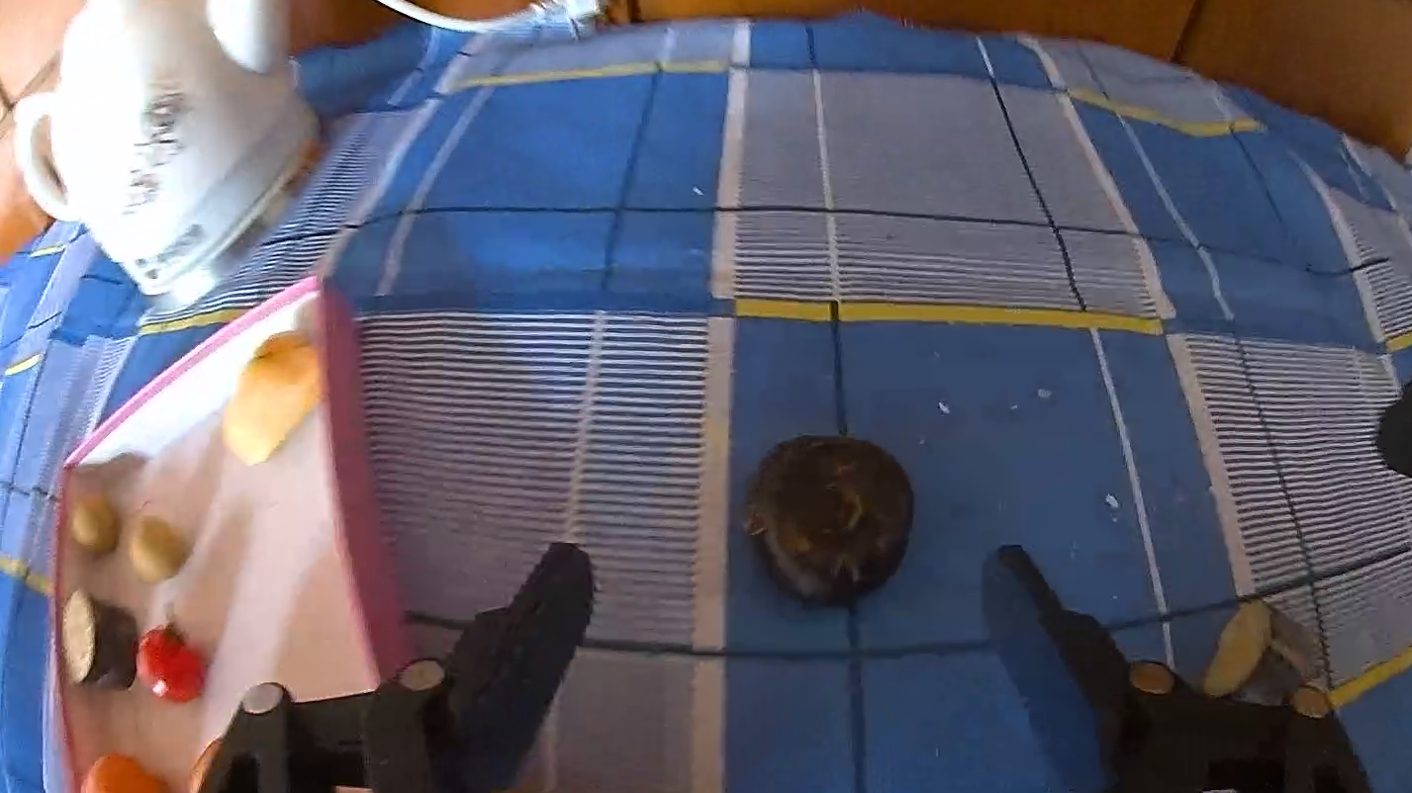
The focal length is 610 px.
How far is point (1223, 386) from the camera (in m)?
0.195
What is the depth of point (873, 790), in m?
0.128
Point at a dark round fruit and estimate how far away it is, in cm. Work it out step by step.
Pixel: (827, 501)
Endpoints: (830, 437), (830, 604)
Span in the image = 604 − 437 = 167 px
Real span ≈ 4.2 cm
Depth = focal length × real span / span in the image = 610 × 4.2 / 167 = 15.3 cm
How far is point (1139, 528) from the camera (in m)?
0.167
